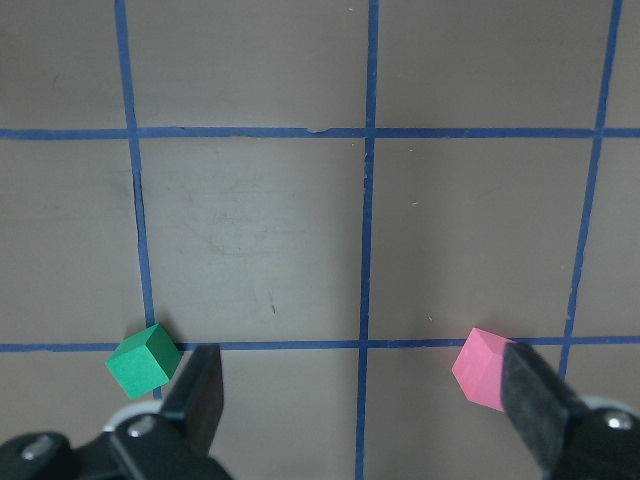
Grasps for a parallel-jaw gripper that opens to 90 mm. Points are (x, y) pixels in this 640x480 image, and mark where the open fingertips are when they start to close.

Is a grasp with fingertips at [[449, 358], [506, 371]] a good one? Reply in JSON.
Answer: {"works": true}

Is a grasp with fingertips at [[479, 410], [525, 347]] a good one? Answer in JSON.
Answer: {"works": false, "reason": "slips"}

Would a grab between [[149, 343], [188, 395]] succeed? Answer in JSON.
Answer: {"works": false, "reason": "finger_hits_object"}

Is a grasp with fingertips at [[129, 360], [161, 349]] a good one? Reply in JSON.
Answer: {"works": false, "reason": "too_narrow"}

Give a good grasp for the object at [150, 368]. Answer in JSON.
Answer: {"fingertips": [[132, 326], [171, 380]]}

